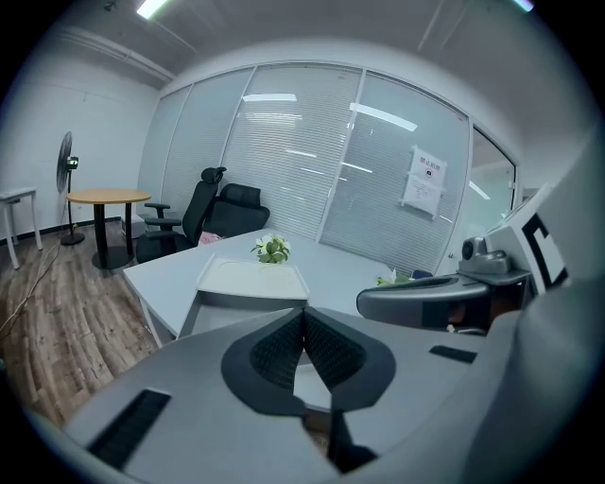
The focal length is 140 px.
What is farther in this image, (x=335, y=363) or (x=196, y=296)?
(x=196, y=296)

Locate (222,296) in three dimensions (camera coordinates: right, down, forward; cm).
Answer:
(-16.5, 11.8, 26.2)

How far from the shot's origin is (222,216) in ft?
3.379

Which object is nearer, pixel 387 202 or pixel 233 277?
pixel 233 277

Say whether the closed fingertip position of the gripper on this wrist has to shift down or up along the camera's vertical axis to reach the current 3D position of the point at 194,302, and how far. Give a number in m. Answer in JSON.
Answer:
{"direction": "down", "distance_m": 0.065}

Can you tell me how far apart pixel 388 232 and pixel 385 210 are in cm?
17.1

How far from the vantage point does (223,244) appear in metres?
0.606

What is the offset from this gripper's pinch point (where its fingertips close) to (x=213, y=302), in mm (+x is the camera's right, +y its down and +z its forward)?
(-199, 83, 153)

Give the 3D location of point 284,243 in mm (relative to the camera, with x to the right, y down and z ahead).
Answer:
(-56, 11, 444)

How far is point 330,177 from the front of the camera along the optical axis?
101.8 centimetres

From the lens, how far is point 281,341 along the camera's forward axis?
0.075 meters

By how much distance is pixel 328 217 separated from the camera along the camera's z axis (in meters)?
1.077

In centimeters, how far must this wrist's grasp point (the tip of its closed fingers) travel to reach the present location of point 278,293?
20.4

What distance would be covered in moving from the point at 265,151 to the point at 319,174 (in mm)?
514

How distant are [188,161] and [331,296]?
1942 mm

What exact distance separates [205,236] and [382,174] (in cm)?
133.4

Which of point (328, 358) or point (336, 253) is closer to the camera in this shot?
point (328, 358)

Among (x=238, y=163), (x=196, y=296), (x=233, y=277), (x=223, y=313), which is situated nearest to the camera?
(x=196, y=296)

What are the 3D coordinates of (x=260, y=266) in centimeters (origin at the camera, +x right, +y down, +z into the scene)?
(-11.5, 7.3, 38.3)

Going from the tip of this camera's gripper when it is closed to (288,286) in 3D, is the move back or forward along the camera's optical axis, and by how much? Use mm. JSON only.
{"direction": "forward", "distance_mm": 217}

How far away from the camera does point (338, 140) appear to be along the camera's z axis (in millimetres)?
950

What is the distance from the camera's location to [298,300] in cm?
30.8

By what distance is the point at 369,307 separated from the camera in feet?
0.339

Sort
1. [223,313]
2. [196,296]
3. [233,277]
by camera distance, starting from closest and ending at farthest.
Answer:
[196,296] < [223,313] < [233,277]

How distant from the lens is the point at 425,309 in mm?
69

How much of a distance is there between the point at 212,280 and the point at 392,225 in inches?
45.64

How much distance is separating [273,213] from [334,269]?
2.346 feet
